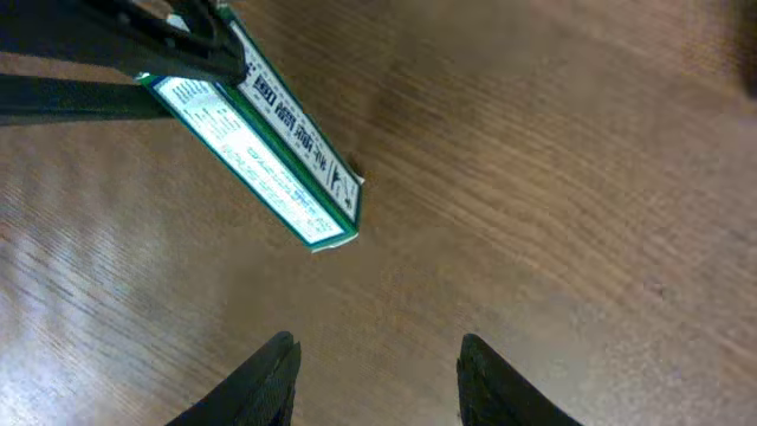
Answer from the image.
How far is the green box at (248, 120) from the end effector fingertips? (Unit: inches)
Close to 3.2 in.
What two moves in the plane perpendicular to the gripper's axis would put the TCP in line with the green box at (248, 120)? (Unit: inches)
Shift 1.6 in to the left and 1.8 in up.
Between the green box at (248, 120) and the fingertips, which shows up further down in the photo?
In the photo, the fingertips appear further down.
